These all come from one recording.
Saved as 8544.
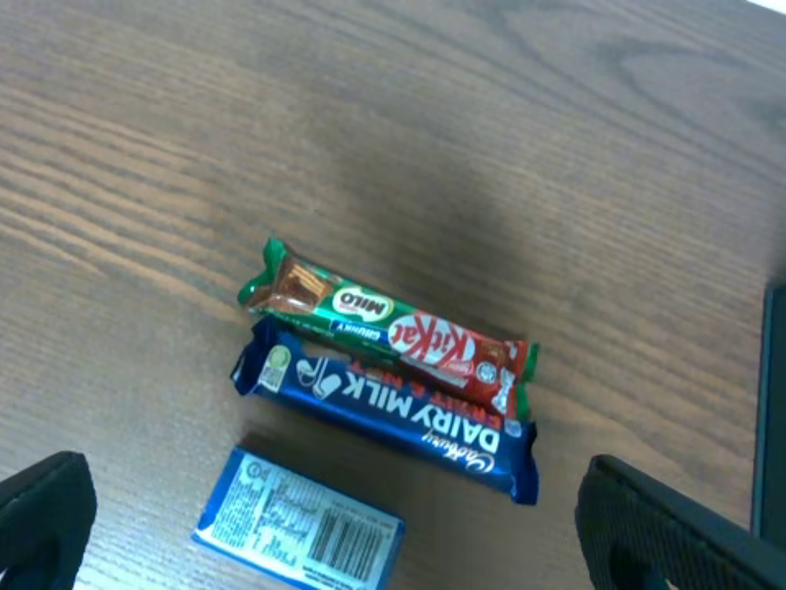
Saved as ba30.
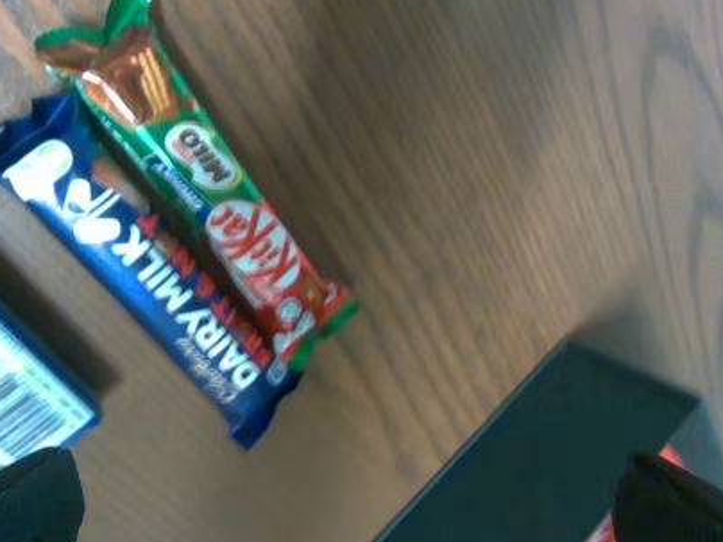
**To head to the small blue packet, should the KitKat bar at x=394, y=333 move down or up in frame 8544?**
down

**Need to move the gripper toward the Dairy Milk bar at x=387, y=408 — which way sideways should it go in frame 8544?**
right

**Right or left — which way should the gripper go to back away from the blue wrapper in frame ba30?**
right

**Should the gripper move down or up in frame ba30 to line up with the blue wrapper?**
up

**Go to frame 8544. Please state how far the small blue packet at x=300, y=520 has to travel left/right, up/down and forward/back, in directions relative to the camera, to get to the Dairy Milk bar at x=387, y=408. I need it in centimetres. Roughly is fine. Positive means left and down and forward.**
[-4, -4, 2]

